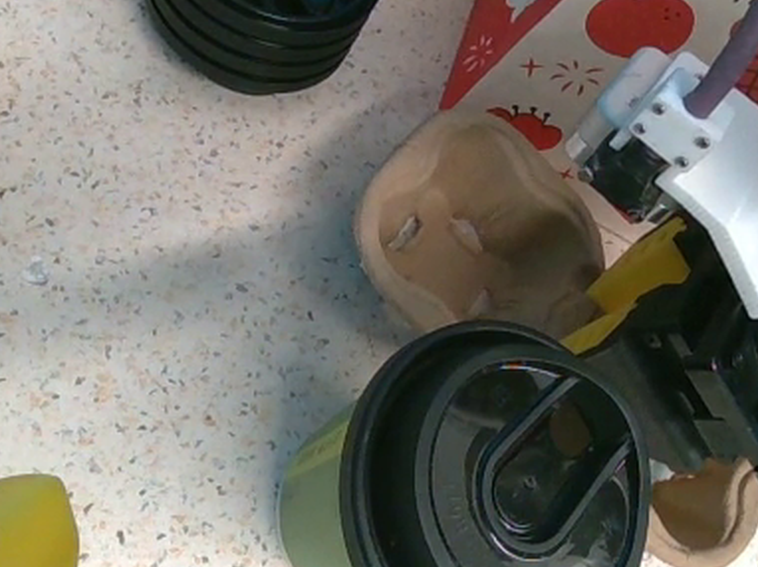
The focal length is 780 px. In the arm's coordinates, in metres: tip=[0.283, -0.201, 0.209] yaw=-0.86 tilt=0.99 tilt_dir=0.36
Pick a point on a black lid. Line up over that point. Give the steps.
Black lid: pixel (499, 494)
Going straight down, the gripper lands at: (146, 560)
Gap right in the image ≈ 0.061 m
Gap up in the image ≈ 0.013 m
Image right, in the arm's axes = (cos(yaw), sin(yaw)) = (cos(-0.86), sin(-0.86)) = (0.652, -0.758)
Image up, in the arm's axes = (-sin(yaw), cos(yaw)) = (0.758, 0.652)
Move = gap right × image right + gap up × image up = 0.061 × (0.652, -0.758) + 0.013 × (0.758, 0.652) = (0.050, -0.038) m
Goal = tip + move = (0.283, -0.201) + (0.050, -0.038) = (0.333, -0.239) m
Length of the move = √(0.050² + (-0.038)²) = 0.063 m
Lined up before the move (within 0.02 m)? 0.063 ≥ 0.02, so no
